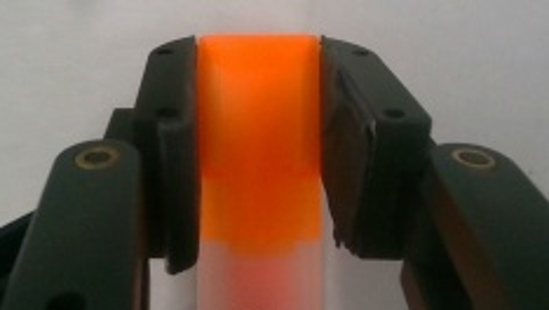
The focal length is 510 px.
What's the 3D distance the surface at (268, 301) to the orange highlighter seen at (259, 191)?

~0.8 inches.

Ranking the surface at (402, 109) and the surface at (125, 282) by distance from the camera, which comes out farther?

The surface at (402, 109).

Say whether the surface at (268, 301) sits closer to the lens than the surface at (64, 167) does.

No.

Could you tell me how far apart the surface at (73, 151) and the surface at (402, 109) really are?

~2.0 inches.

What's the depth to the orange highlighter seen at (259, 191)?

~3.5 inches.

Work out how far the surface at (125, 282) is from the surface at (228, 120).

~1.6 inches.

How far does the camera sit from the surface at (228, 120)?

~3.5 inches.

